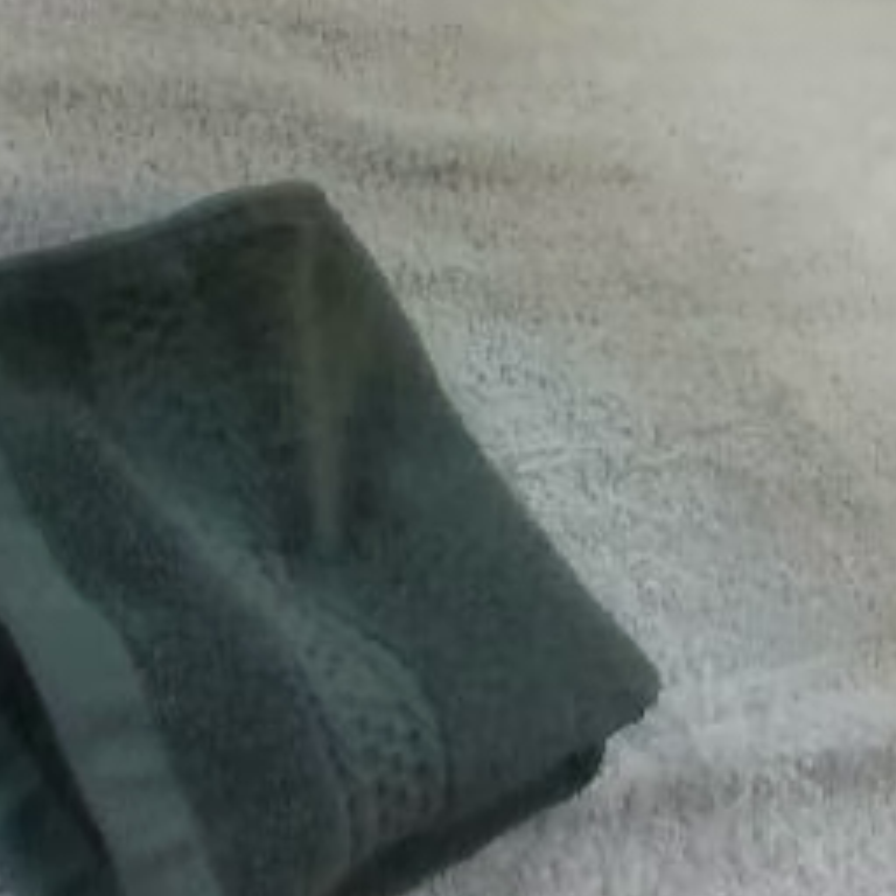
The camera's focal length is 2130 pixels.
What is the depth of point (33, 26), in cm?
39.8
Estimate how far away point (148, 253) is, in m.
0.365
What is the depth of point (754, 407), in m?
0.471
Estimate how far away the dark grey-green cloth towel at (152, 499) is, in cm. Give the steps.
True size ≈ 12.1 cm
Endpoints: (6, 264), (397, 894)
Size in pixels = √((397 - 6)² + (894 - 264)²) = 741 px
Distance from the camera = focal length · true size / size in pixels = 2130 · 12.1 / 741 = 34.8 cm
